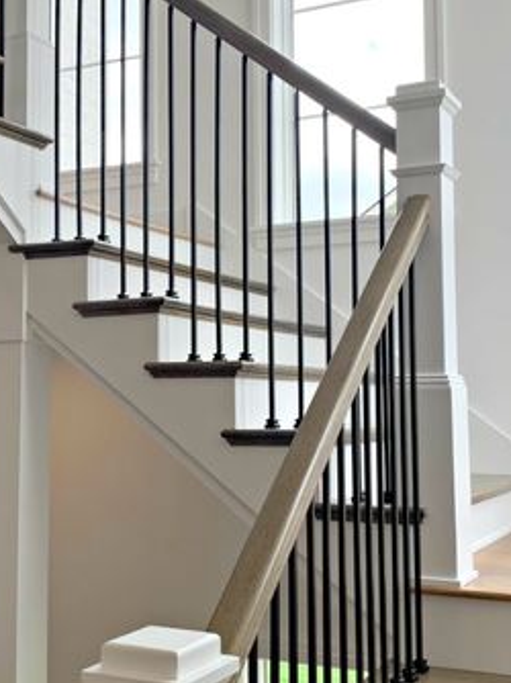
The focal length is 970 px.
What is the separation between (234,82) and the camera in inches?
173

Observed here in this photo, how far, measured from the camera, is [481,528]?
9.90ft

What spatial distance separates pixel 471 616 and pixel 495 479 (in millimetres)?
1205

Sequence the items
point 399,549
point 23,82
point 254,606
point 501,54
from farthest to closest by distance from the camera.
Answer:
point 501,54 → point 23,82 → point 399,549 → point 254,606

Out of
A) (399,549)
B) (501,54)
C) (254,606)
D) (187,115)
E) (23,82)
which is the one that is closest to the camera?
(254,606)

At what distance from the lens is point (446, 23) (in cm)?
390

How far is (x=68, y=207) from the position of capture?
3.00m

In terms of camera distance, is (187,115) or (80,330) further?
(187,115)

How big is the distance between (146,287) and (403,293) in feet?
2.41

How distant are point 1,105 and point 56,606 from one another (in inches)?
95.0

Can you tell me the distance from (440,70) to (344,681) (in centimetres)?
272

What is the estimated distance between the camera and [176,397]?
8.59 ft

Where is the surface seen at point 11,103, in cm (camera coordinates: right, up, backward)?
(-73, 72, -286)

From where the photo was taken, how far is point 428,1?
395cm

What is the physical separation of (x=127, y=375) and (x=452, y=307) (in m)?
0.91

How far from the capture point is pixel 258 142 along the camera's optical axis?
4.30m

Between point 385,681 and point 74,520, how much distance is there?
247 centimetres

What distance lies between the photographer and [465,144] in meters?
3.86

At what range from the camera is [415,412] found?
7.84 feet

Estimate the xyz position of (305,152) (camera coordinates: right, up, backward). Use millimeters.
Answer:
(223, 846, -4304)

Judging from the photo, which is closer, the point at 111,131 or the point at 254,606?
the point at 254,606

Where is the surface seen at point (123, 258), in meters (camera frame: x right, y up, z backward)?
(-0.37, 0.23, -2.71)
